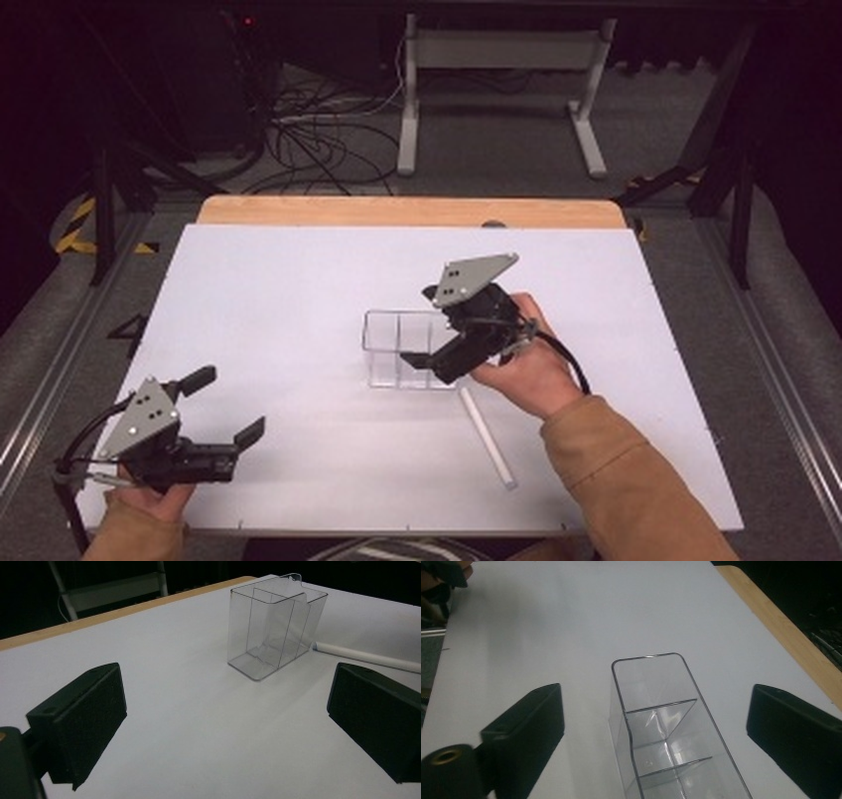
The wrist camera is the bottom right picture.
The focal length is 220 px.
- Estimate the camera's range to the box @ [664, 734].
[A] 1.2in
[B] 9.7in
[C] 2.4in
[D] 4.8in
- B
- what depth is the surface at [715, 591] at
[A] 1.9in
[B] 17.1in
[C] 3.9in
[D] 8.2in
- B
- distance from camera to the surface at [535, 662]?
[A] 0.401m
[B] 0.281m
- B
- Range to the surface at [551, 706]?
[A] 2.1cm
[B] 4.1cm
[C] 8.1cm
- C
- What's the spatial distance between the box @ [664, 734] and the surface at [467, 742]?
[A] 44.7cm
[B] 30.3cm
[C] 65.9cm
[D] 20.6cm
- D
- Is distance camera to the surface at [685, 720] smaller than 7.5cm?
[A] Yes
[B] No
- B
